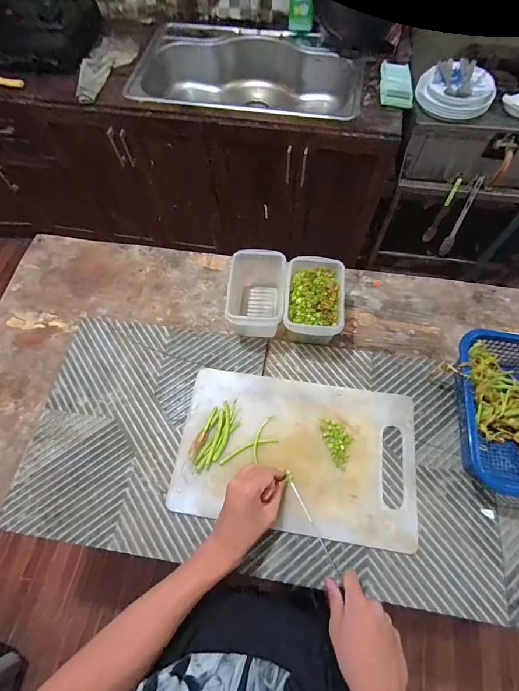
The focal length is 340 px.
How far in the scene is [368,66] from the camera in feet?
4.05

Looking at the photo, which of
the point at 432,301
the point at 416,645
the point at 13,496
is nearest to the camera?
the point at 13,496

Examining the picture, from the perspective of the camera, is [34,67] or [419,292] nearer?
[419,292]

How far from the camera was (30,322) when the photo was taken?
0.72m

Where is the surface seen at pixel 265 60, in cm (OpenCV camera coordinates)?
(2.3, -121.1, 143.0)

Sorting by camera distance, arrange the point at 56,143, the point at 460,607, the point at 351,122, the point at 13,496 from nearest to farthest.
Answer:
the point at 460,607, the point at 13,496, the point at 351,122, the point at 56,143

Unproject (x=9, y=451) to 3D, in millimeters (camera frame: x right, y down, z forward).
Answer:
(-451, 191, 607)

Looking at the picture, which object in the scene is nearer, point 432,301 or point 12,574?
point 432,301

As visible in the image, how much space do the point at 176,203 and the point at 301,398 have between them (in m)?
1.29

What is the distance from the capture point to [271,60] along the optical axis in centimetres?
142.6

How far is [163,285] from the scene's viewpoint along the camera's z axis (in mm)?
758

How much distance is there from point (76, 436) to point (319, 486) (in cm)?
44.0

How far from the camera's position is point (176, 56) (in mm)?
1382

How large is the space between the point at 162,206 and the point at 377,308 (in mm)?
1278

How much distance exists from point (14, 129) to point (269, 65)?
3.661ft

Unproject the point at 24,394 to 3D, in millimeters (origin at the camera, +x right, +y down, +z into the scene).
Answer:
(-453, 95, 649)

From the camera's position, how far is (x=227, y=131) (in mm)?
1212

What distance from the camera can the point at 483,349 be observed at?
0.59 m

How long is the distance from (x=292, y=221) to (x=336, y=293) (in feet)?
3.04

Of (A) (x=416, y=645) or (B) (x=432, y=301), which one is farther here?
(A) (x=416, y=645)

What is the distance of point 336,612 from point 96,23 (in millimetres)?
2048

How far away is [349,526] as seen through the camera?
0.53 meters

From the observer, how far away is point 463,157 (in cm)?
111.8
